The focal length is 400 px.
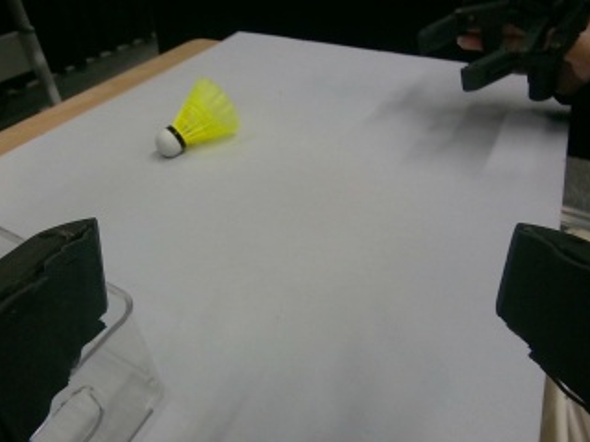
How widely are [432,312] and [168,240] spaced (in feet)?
0.629

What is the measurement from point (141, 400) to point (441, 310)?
18.6 cm

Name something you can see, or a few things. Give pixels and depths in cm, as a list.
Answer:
- shuttlecock [194, 118]: 38.3 cm

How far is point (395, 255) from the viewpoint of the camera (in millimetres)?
296

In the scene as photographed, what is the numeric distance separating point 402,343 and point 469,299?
5.9cm

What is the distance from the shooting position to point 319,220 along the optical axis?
322 millimetres

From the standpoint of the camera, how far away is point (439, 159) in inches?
15.41

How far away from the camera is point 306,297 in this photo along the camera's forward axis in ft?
0.869

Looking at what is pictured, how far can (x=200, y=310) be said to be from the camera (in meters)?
0.253

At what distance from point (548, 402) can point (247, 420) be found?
158 mm

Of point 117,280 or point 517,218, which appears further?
point 517,218

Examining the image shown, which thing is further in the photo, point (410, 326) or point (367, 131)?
point (367, 131)

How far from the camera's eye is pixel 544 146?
1.346 feet

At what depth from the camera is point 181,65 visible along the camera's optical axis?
1.860ft

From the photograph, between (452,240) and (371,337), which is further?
(452,240)

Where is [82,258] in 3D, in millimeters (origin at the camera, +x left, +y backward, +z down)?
(44, -79, 8)

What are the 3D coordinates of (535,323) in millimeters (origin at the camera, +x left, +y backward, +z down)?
(-48, -84, 20)

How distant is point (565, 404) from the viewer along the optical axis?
0.722ft
